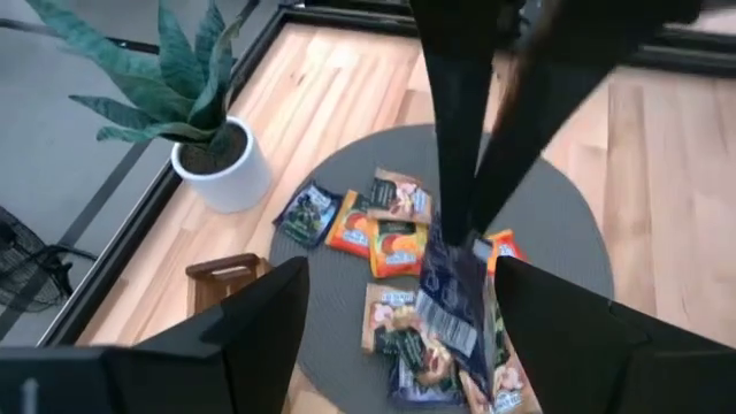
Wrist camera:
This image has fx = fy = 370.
**Question:** From the camera's view, does putting your hand on the right side of the potted plant at <175, 86> and pushing move the potted plant at <175, 86> toward the dark sachet at <453, 276>?
**Answer:** no

**Question:** If pixel size alone were used to judge real size, would that method overestimate or underestimate the dark sachet at <453, 276> relative to the potted plant at <175, 86>?
**Answer:** overestimate

**Question:** If sunlight bounced off a mirror at the dark sachet at <453, 276> and landed on the potted plant at <175, 86>, which way in the frame would the reflected light travel, right or left?
**Answer:** left

**Question:** If the potted plant at <175, 86> were picked up and set down right beside the dark sachet at <453, 276>, would it have moved mostly away from the camera or toward the camera?
**Answer:** toward the camera

